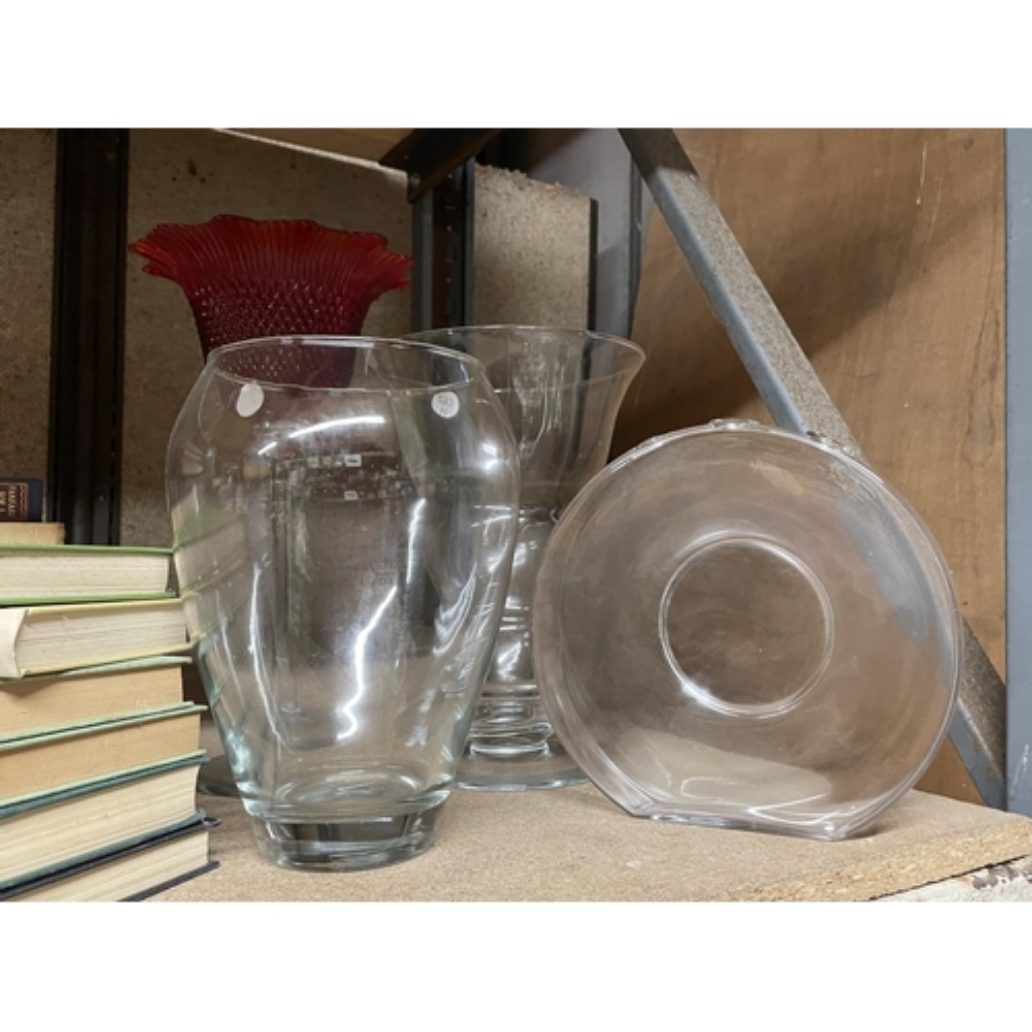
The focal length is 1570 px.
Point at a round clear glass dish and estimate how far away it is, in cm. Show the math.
Location: (748, 632)
Endpoints: (558, 525), (938, 744)
Size in the image = √((938 - 558)² + (744 - 525)²) = 439 px
True size ≈ 25.5 cm
Distance = focal length · true size / size in the image = 1570 · 25.5 / 439 = 91.2 cm
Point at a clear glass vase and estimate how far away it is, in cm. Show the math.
Location: (341, 581)
Endpoints: (341, 341), (345, 865)
Size in the image = √((345 - 341)² + (865 - 341)²) = 524 px
True size ≈ 26.0 cm
Distance = focal length · true size / size in the image = 1570 · 26.0 / 524 = 77.9 cm
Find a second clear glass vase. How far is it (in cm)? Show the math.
Location: (554, 471)
Endpoints: (508, 789), (554, 327)
Size in the image = √((554 - 508)² + (789 - 327)²) = 464 px
True size ≈ 29.1 cm
Distance = focal length · true size / size in the image = 1570 · 29.1 / 464 = 98.5 cm
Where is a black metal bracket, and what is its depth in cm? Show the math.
Location: (89, 333)
Endpoints: (85, 543), (93, 131)
Size in the image = √((93 - 85)² + (543 - 131)²) = 412 px
True size ≈ 34.8 cm
Distance = focal length · true size / size in the image = 1570 · 34.8 / 412 = 132.6 cm
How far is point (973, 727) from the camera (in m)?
0.947
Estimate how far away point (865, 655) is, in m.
0.886
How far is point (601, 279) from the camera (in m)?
1.674
